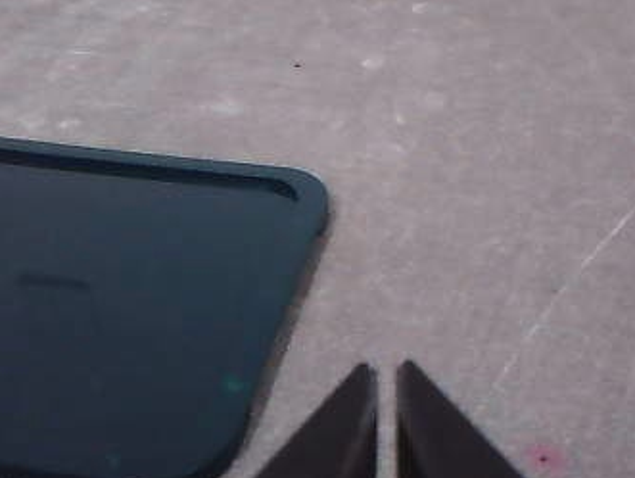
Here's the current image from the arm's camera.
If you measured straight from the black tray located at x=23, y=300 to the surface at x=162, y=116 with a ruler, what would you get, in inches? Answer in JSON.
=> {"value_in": 5.5}
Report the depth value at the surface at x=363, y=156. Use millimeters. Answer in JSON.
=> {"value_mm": 387}
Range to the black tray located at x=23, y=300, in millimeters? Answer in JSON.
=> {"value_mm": 305}
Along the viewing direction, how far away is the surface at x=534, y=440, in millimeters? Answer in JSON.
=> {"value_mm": 261}
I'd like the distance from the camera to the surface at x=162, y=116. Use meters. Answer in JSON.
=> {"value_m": 0.416}
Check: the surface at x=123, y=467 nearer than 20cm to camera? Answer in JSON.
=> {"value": false}
